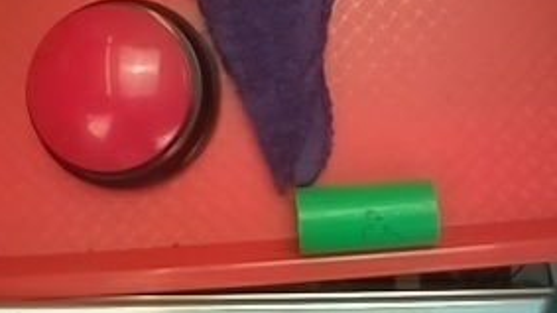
Q: Suppose a calibration error shifted a marker from the green cylinder at (367, 219) to the dark purple fuzzy rag. In which direction is the shift, left or right?
A: right B: left
A: B
Q: Turned upside down by a half turn, would the image show the red-domed button at (117, 89) in its right half?
A: yes B: no
A: A
Q: If a divider were set up midway between the red-domed button at (117, 89) and the green cylinder at (367, 219), which compartment would the green cylinder at (367, 219) end up in, from the camera's view: left or right?
A: left B: right
A: B
